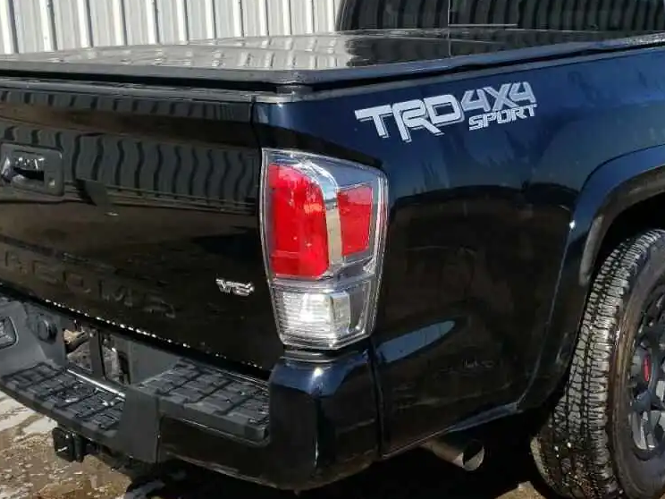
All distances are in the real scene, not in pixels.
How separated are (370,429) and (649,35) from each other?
177 cm

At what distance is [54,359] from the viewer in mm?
2698

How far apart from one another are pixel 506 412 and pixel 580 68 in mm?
1004

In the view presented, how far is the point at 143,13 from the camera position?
23.6ft

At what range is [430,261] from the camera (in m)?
1.98

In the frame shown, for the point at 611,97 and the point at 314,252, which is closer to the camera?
the point at 314,252

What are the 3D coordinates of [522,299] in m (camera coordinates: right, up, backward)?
(0.50, -0.13, -2.21)

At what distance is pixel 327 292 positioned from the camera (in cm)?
184

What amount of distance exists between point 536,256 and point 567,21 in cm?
152

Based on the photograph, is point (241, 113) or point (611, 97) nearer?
point (241, 113)

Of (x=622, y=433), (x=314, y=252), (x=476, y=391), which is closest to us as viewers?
(x=314, y=252)

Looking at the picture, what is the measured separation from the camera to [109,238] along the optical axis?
2.26m

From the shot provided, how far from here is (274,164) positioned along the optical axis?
1.82 metres

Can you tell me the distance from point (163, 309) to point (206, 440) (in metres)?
0.36

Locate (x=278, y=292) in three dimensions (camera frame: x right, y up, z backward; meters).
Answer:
(-0.12, -0.09, -1.89)

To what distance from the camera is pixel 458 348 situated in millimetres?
2088

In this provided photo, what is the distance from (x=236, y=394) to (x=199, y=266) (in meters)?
0.32

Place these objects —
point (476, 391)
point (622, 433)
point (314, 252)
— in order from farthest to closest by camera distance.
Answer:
point (622, 433) → point (476, 391) → point (314, 252)

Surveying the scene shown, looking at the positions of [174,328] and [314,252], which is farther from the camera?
[174,328]

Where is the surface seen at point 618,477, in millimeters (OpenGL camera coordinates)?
(885, -708, -2624)

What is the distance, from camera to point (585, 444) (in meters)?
2.56

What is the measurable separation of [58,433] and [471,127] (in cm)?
151

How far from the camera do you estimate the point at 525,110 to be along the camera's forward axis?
2188 mm
